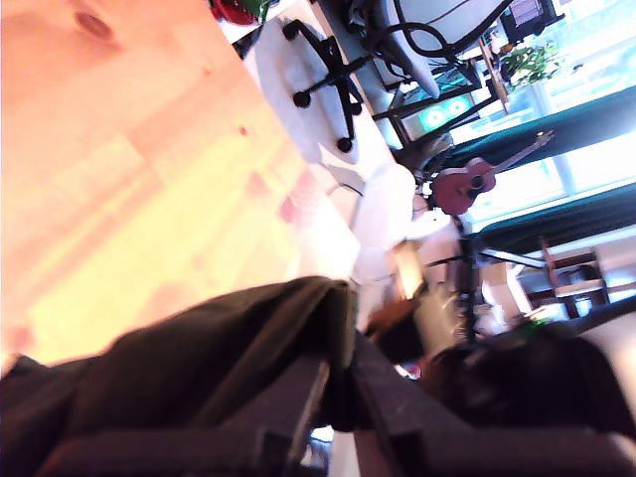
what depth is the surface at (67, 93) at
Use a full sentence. Along the camera's viewing axis, the surface at (67, 93) is 0.30 meters out.
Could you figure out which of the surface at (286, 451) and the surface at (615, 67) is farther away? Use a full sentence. Checking the surface at (286, 451) against the surface at (615, 67), the farther from the camera turns out to be the surface at (615, 67).
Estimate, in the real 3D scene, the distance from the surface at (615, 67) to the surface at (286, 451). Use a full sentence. A straight line from the surface at (615, 67) to the surface at (286, 451) would be 4.90 meters long.
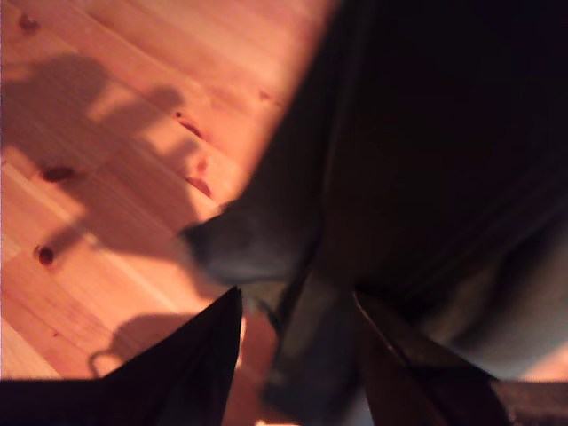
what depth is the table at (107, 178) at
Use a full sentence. Along the camera's viewing axis, the table at (107, 178) is 0.40 meters out.
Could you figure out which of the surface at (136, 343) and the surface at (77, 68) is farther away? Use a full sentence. Checking the surface at (136, 343) against the surface at (77, 68), the farther from the camera turns out to be the surface at (77, 68).
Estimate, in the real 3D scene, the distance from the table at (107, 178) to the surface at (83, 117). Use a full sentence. A straight line from the table at (107, 178) to the surface at (83, 117) would be 0.08 meters long.
